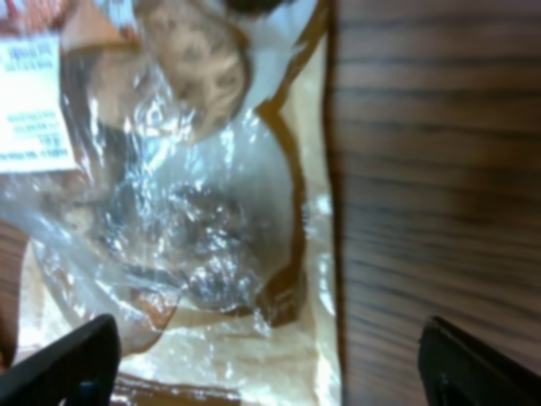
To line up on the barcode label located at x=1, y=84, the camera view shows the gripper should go up.
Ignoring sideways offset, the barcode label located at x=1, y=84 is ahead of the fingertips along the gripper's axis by 4 centimeters.
